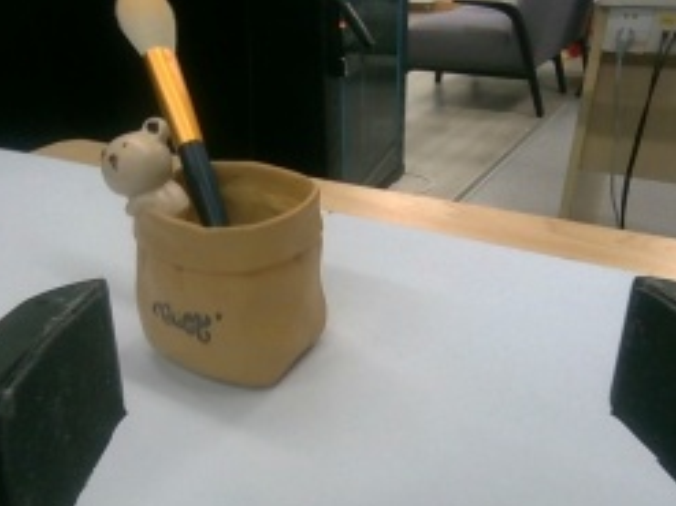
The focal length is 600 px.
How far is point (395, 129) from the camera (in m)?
2.15
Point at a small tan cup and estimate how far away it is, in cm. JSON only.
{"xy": [231, 299], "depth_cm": 23.3}
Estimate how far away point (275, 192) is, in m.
0.27
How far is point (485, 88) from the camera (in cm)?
370.0
